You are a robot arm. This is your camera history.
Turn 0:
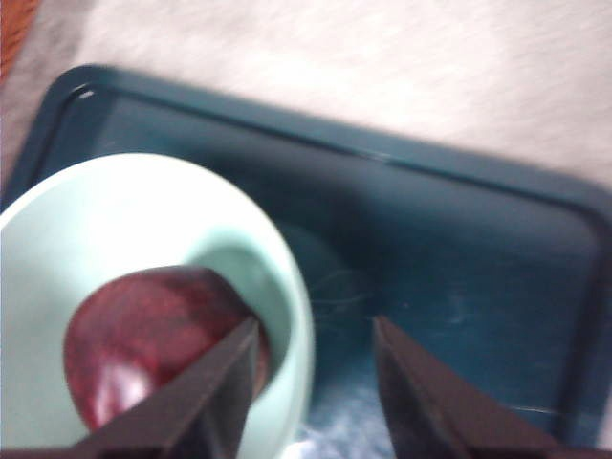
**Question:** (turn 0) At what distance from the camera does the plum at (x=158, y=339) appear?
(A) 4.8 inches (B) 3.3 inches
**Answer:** A

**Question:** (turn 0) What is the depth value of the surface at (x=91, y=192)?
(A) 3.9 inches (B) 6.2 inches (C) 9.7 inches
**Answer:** B

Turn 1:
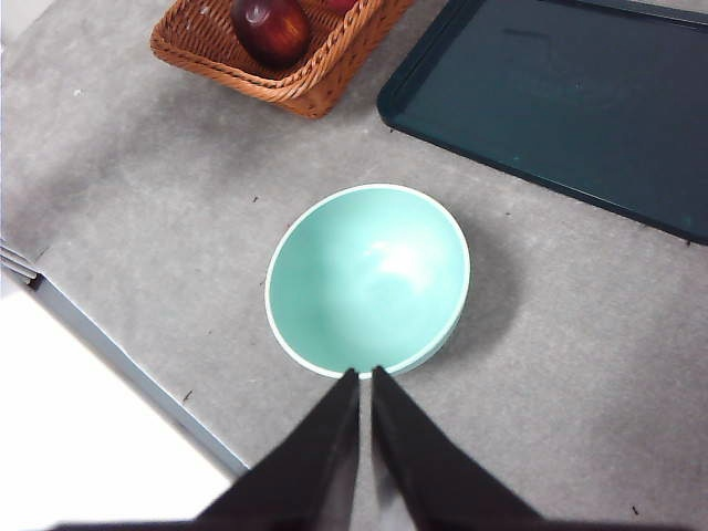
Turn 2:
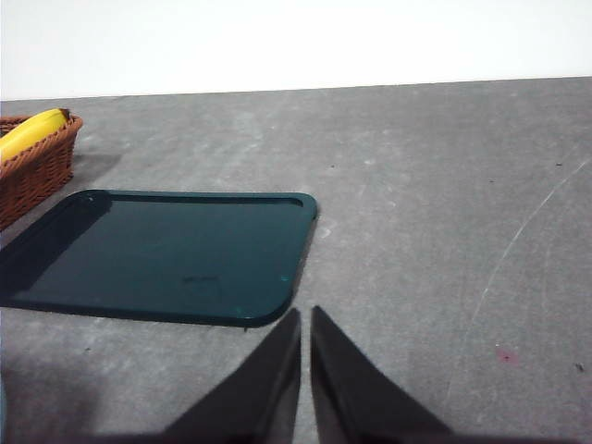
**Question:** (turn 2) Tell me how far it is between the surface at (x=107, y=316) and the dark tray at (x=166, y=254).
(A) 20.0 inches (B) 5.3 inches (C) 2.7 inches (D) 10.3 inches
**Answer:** C

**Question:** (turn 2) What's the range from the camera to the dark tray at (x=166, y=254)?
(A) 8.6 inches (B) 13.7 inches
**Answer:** B

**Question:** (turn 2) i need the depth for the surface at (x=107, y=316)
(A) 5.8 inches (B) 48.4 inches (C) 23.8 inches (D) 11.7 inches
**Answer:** D

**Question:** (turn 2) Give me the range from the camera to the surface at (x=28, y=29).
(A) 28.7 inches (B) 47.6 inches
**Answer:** A

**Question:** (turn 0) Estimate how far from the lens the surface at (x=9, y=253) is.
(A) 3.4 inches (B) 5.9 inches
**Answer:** B

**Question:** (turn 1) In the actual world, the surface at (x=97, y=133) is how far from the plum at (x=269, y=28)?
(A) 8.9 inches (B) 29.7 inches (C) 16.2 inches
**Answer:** A

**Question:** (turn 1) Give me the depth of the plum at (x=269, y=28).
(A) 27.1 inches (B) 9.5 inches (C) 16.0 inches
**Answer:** C

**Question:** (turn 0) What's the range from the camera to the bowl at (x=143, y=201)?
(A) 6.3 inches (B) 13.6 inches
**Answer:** A

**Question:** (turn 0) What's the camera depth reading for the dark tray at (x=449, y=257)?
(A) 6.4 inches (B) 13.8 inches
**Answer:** A

